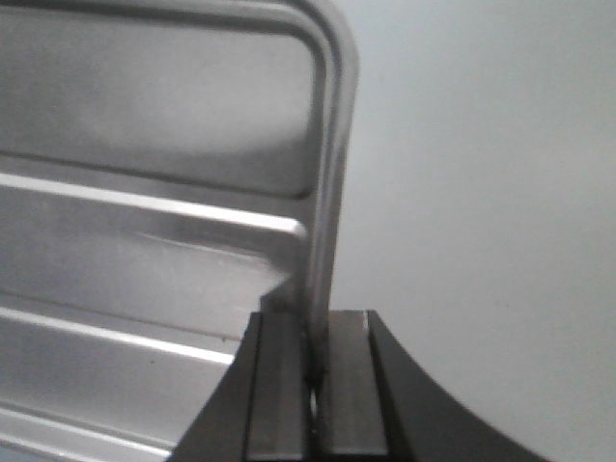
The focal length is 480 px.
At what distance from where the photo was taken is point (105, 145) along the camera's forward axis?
135 mm

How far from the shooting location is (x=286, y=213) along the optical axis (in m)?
0.131

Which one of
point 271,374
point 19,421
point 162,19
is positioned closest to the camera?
point 271,374

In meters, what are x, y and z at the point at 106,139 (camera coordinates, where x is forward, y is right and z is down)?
(0.134, -0.057, -0.026)

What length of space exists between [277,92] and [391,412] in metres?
0.085

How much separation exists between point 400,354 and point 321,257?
36 millimetres

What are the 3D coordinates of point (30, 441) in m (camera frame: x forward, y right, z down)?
(0.169, -0.096, 0.073)

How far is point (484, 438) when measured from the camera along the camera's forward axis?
0.222 feet

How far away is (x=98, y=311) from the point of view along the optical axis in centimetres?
15.4

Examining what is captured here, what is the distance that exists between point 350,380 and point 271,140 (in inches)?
2.64

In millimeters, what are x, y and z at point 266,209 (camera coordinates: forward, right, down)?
(132, -11, -6)

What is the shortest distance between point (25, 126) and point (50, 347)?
7.1cm

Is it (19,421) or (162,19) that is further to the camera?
(19,421)

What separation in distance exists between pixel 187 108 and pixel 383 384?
0.088 m

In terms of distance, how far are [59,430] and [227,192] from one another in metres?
0.106

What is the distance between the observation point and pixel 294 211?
0.426ft

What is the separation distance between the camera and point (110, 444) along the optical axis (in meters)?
0.166

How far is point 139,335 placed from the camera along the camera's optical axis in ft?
0.507

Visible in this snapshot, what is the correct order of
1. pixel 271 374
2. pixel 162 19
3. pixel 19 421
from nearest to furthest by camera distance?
pixel 271 374
pixel 162 19
pixel 19 421

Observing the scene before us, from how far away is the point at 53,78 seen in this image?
13.2cm

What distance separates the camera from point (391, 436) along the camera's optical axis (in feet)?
0.252

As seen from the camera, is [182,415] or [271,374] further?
[182,415]
